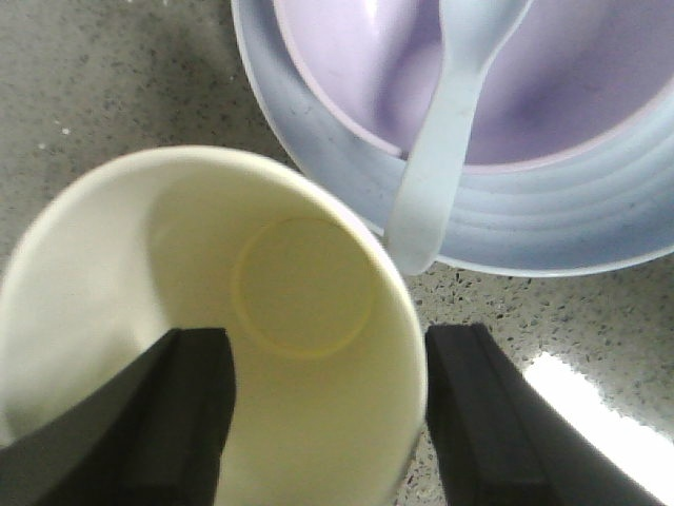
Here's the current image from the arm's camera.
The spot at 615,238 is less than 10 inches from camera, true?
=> yes
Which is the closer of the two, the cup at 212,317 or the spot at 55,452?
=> spot at 55,452
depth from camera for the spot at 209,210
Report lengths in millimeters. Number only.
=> 143
